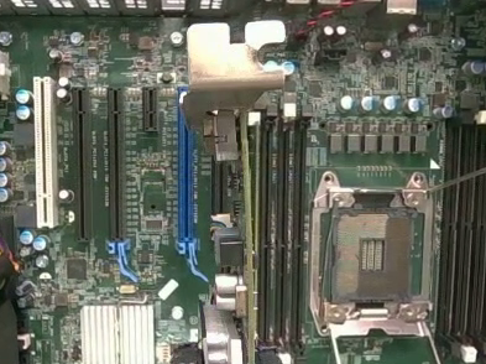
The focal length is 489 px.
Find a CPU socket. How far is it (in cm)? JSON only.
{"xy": [371, 248], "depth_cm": 30.0}
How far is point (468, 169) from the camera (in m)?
0.30
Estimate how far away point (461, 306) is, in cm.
30.5
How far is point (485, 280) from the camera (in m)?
0.30
